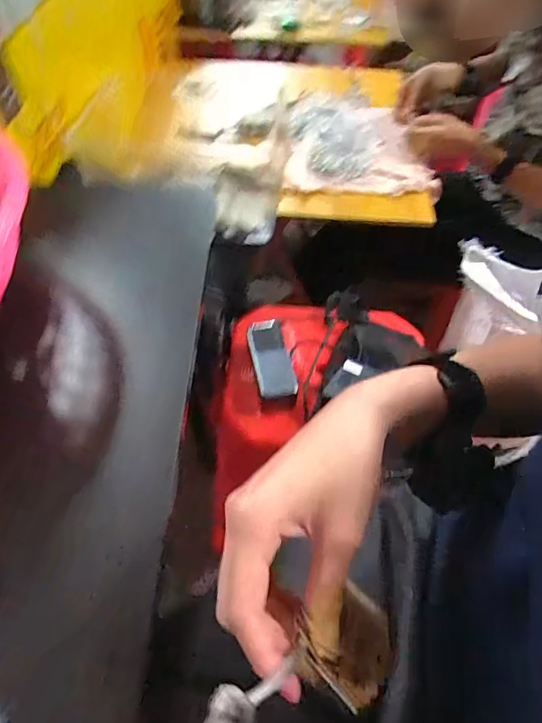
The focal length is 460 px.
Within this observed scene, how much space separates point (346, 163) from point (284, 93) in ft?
1.859

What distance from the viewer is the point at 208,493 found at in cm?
117.9

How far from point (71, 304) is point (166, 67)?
3.711 ft

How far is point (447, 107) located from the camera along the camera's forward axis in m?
1.137

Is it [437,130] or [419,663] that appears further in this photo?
[437,130]

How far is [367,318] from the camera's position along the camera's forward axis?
75.2cm

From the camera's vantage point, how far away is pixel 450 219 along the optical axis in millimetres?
1250

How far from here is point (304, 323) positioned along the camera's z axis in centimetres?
74.4

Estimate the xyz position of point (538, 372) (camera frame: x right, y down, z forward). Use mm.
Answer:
(201, 8, 344)

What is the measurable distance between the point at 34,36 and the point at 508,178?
4.361 ft

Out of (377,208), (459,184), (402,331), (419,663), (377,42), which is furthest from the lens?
(377,42)

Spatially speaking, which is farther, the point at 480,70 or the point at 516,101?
the point at 480,70

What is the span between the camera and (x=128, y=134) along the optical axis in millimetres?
711

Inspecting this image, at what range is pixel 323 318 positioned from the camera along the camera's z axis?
74.7 cm

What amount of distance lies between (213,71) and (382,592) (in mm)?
1333

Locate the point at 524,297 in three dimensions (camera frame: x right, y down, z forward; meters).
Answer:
(0.455, -0.115, 0.822)

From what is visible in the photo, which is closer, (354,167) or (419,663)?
(419,663)

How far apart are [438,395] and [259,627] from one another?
16.4 cm

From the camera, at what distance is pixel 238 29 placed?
54.09 inches

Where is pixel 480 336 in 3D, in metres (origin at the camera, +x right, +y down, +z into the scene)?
(0.421, -0.051, 0.917)

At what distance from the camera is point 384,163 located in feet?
3.019

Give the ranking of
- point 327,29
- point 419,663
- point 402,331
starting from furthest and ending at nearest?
point 327,29
point 402,331
point 419,663

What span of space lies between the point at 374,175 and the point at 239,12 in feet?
4.108
